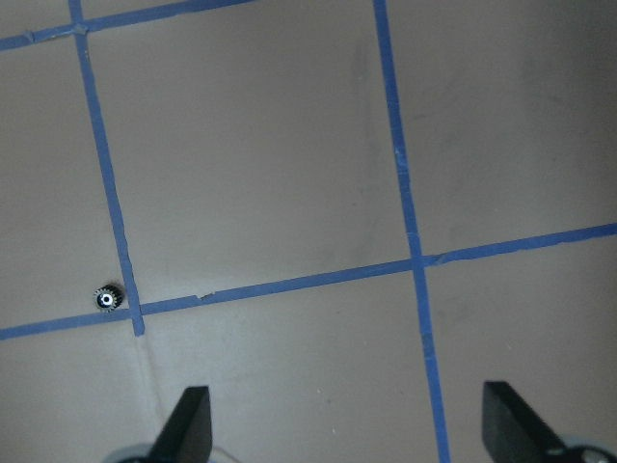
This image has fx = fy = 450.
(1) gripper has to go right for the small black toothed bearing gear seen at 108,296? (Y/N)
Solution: N
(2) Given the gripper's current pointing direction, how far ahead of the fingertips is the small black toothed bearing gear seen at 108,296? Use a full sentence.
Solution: In the gripper's forward direction, the gap from the tips to the small black toothed bearing gear seen at 108,296 measures 22.0 centimeters.
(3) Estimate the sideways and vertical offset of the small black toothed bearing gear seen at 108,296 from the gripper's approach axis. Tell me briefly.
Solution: Go 18.5 centimeters to the left and 2.2 centimeters down.
